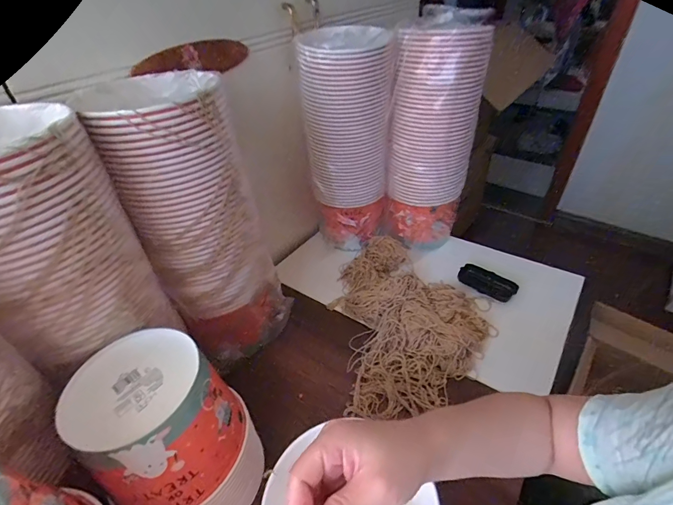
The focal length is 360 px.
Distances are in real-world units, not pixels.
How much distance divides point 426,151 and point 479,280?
279 millimetres

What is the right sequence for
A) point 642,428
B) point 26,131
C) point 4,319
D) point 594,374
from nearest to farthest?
point 642,428
point 4,319
point 26,131
point 594,374

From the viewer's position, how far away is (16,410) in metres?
0.329

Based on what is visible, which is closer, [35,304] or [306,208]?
[35,304]

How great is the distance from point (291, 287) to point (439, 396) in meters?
0.367

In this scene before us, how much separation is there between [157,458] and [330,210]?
0.552 m

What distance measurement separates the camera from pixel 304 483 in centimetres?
21.4

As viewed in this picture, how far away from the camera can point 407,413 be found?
53.7 centimetres

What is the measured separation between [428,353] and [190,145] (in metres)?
0.453

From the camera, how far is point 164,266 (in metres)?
0.458

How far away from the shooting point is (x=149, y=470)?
1.065 feet

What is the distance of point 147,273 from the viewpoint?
1.377ft

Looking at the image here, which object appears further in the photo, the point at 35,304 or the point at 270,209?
the point at 270,209

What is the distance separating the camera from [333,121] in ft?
2.195

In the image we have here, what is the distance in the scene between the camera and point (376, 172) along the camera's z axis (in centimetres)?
74.3

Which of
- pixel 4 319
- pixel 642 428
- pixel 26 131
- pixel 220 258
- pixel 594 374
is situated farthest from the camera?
pixel 594 374

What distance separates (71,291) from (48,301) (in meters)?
0.020

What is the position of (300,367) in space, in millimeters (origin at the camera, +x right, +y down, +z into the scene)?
(-60, 196, 610)

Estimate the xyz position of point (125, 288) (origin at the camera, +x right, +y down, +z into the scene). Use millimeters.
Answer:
(-227, 39, 387)

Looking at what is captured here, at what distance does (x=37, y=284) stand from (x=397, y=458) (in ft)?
1.118

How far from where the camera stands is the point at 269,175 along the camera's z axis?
794 millimetres

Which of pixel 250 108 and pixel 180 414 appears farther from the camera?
pixel 250 108

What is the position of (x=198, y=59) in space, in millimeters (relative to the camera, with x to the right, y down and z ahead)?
(-196, -274, 510)
